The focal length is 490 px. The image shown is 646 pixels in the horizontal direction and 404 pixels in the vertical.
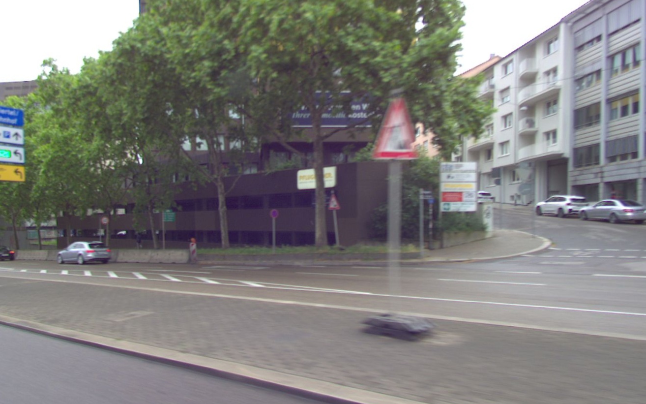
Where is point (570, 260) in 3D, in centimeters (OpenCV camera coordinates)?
(945, 222, 1982)

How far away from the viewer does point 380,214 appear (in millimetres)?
30298

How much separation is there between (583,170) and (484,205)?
20336mm

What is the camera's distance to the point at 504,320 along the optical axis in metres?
7.63

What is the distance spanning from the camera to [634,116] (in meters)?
38.5

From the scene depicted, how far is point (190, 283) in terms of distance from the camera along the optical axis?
1482 cm

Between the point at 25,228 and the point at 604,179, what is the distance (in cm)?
7155

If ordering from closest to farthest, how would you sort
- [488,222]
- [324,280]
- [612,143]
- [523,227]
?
1. [324,280]
2. [488,222]
3. [523,227]
4. [612,143]

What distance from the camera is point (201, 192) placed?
4058cm

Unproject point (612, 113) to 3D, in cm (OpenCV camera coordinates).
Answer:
(2215, -647, 4079)

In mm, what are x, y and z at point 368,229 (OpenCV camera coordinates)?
(2766, 1687, 30512)

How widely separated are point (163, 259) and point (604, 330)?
26985 mm

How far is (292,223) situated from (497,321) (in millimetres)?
27366

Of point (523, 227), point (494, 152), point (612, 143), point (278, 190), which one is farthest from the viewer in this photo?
point (494, 152)

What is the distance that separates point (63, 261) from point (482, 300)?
94.4 feet

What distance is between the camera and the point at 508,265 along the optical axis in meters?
19.4

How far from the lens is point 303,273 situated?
19.2 metres

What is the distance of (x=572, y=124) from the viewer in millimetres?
45254

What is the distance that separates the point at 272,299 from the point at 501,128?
50.8 metres

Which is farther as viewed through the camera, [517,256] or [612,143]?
[612,143]

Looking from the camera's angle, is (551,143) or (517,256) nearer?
(517,256)

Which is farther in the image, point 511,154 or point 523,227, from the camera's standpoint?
point 511,154

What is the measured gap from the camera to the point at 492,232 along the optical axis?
27.8 meters
